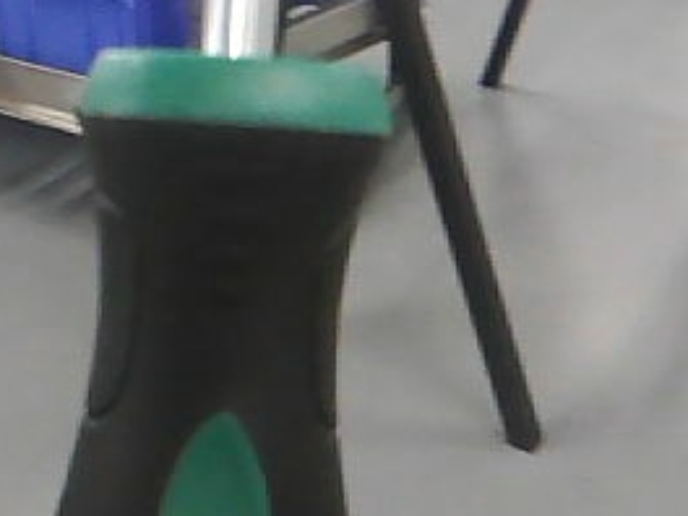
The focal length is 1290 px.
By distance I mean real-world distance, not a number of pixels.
(1) Measure the straight-line distance from point (613, 504) to point (493, 459). Reply in plain English.
Solution: Looks like 16 centimeters.
(2) Seen from the camera, which is farther off, point (420, 413) or point (517, 168)? Reply in plain English.
Solution: Looks like point (517, 168).
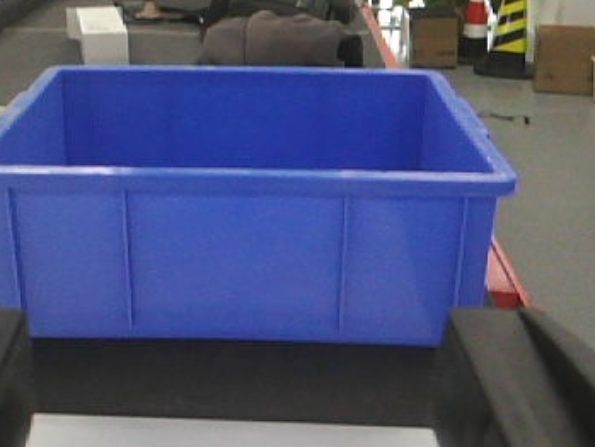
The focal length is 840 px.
(3) Measure the straight-line distance from point (287, 265) to point (326, 296). Reply in plain English.
Solution: Looks like 5 centimeters.
(4) Seen from the camera, which is farther off, point (86, 26) or point (420, 178)? Reply in plain English.
Solution: Looks like point (86, 26).
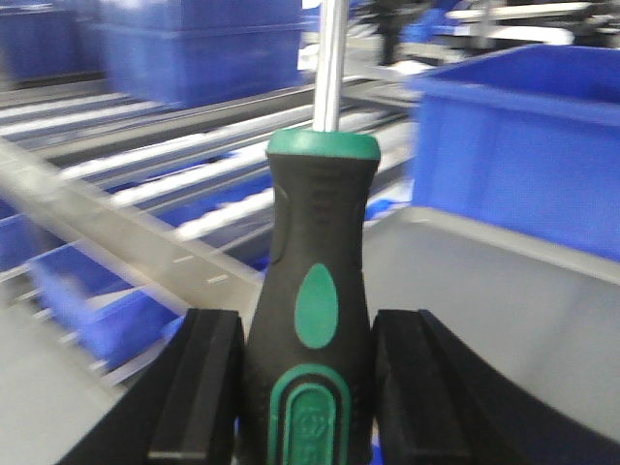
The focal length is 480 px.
(5) Measure the straight-line distance from point (448, 169) to point (459, 246). Reply in plain English.
Solution: Looks like 11 centimeters.
(6) Seen from the camera, which is farther off, point (254, 42) or point (106, 85)? Reply in plain English.
Solution: Looks like point (106, 85).
